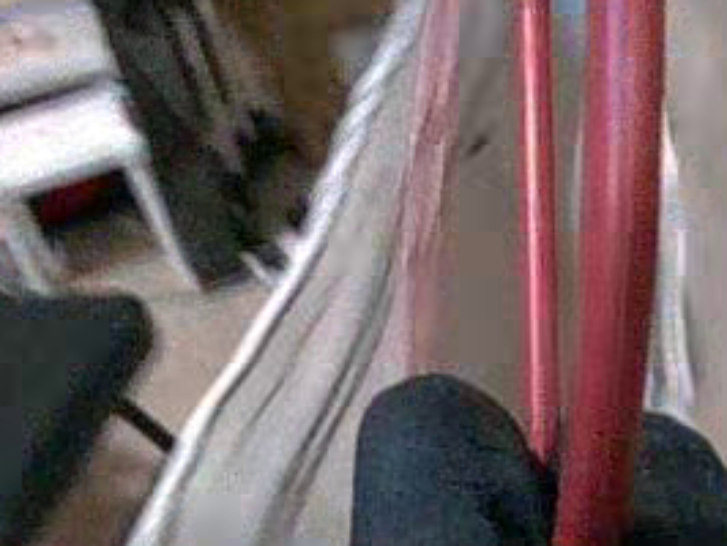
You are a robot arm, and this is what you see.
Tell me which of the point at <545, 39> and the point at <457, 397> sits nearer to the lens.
The point at <457, 397>.
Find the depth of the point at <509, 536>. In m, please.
About 0.067 m.
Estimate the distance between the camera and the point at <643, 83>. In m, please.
About 0.061 m.
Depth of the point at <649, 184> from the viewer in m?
About 0.061 m.
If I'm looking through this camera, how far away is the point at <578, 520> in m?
About 0.065 m.
